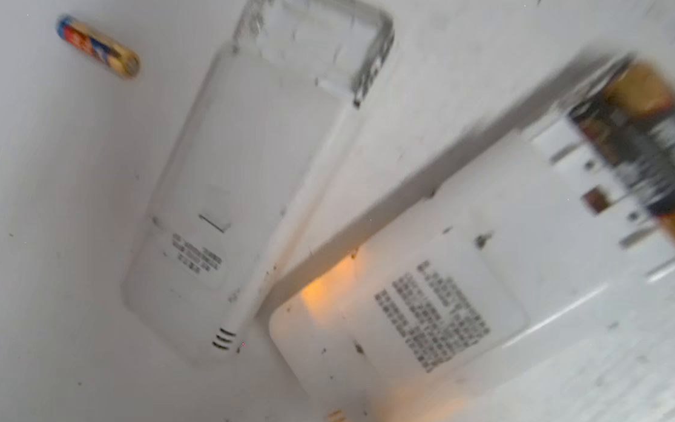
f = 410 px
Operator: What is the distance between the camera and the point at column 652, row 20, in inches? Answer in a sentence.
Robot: The point at column 652, row 20 appears at a camera distance of 5.5 inches.
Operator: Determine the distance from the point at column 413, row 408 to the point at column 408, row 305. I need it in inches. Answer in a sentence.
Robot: A straight line from the point at column 413, row 408 to the point at column 408, row 305 would be 1.1 inches long.
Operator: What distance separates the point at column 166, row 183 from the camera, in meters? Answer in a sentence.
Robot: The z-distance from the camera to the point at column 166, row 183 is 0.144 meters.
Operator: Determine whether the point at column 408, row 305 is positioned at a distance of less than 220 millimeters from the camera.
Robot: yep
